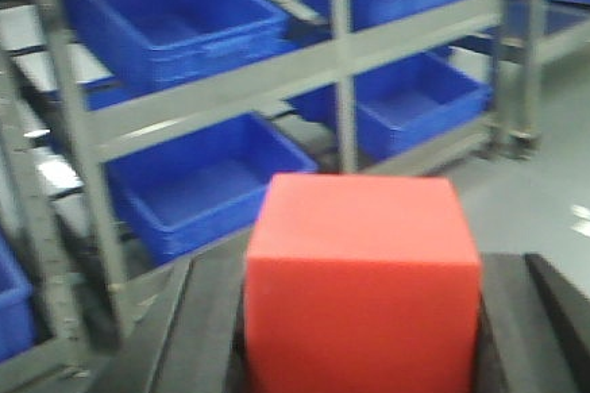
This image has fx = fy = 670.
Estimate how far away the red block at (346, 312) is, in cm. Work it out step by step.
Actual size ≈ 3.3 cm
Edge pixels: (245, 310), (478, 316)
Size in pixels = √((478 - 245)² + (316 - 310)²) = 233 px
Distance = focal length · actual size / size in pixels = 670 · 3.3 / 233 = 9.5 cm
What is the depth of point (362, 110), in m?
1.947
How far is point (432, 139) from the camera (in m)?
2.046
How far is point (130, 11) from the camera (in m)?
1.748
